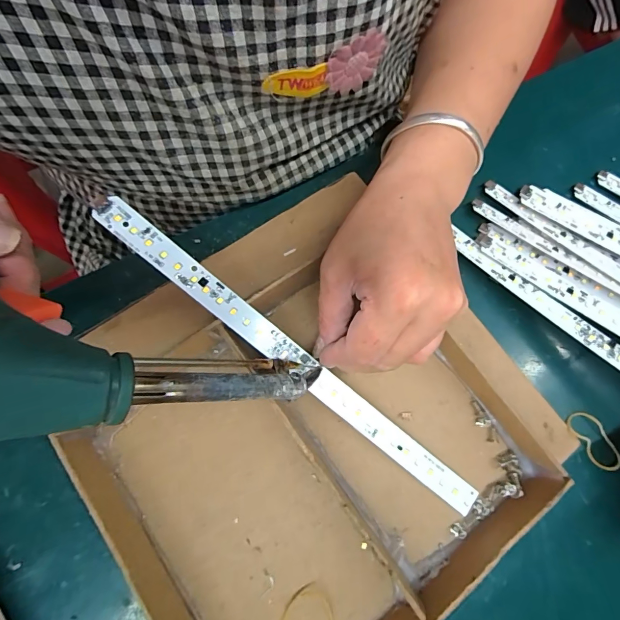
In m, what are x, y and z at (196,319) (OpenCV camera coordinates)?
(-0.075, 0.006, 0.269)

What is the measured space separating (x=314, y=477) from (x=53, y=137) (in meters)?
0.238

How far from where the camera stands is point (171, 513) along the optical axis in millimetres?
239

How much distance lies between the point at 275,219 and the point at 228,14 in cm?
13.3

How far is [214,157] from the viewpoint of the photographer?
228 millimetres

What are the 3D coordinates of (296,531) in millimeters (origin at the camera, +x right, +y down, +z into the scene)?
(-6, 134, 233)

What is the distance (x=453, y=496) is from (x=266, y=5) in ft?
0.930

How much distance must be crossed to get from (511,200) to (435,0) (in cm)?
14.5

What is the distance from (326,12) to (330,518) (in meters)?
0.276

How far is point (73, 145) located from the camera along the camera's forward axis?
21.1 cm

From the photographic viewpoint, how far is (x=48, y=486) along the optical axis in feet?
0.820

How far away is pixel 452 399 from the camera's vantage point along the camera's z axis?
0.806ft

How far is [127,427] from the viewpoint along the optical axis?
9.93 inches

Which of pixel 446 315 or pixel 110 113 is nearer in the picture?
pixel 446 315

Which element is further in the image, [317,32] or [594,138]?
[594,138]

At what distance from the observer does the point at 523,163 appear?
0.932ft

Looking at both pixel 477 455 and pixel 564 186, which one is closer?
pixel 477 455

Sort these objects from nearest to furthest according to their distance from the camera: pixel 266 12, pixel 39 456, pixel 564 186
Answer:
pixel 266 12, pixel 39 456, pixel 564 186

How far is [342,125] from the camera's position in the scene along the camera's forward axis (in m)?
0.257

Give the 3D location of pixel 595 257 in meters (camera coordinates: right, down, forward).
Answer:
(0.211, -0.039, 0.247)

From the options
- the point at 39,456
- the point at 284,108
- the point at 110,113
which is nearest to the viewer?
the point at 110,113

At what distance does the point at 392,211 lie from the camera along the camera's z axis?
0.186m

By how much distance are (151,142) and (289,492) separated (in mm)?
219
